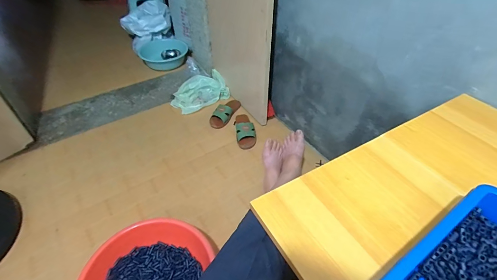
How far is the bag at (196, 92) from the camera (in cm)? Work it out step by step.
Edges: (170, 104), (225, 82)
Physical span ≈ 31.5 cm
Span in the image = √((225 - 170)² + (104 - 82)²) = 59 px
Focal length ≈ 270 px
Distance from the camera = focal length · physical span / span in the image = 270 · 31.5 / 59 = 144.2 cm
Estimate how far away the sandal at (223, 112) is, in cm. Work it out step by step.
Edges: (234, 99), (212, 127)
Physical span ≈ 17.5 cm
Span in the image = √((234 - 212)² + (127 - 99)²) = 36 px
Distance from the camera = focal length · physical span / span in the image = 270 · 17.5 / 36 = 131.2 cm
